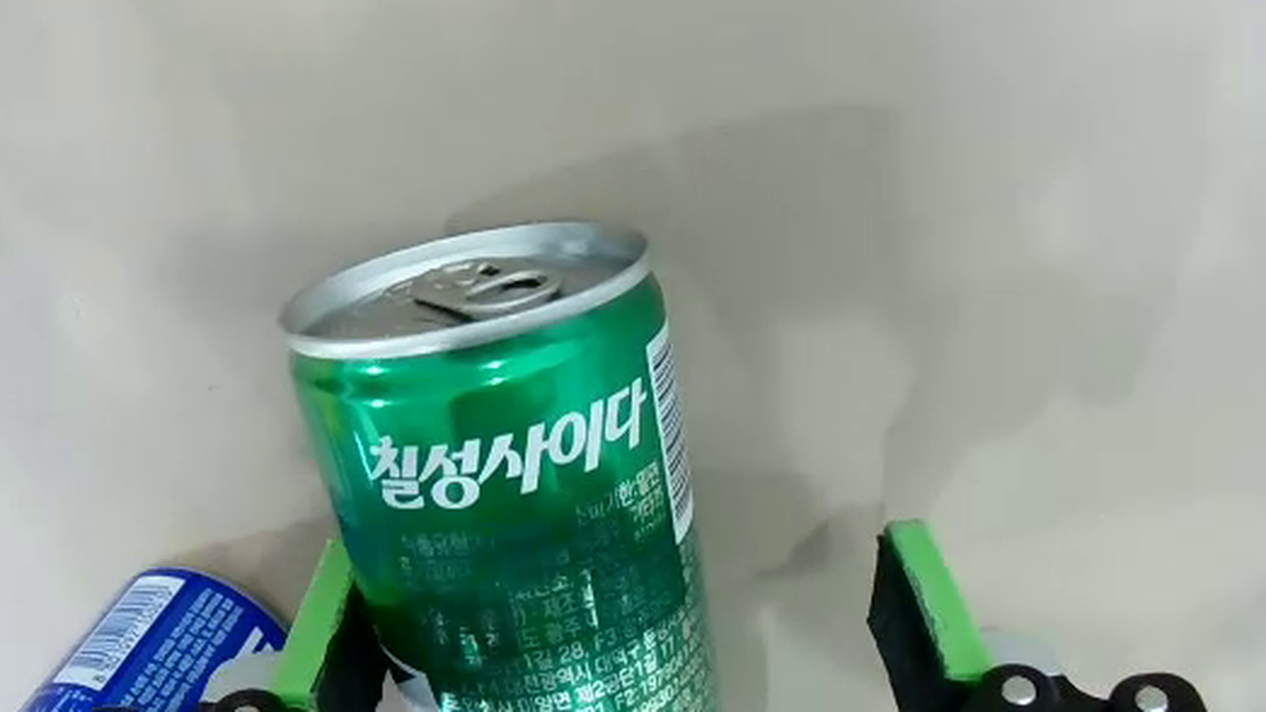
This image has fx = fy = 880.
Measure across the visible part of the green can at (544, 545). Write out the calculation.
True size ~ 4.6 cm
Opposite edges: (355, 575), (692, 523)
Apparent size = sqrt((692 - 355)**2 + (575 - 523)**2) = 341 px
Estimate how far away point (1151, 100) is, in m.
0.123
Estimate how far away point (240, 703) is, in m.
0.091
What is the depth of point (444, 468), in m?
0.099
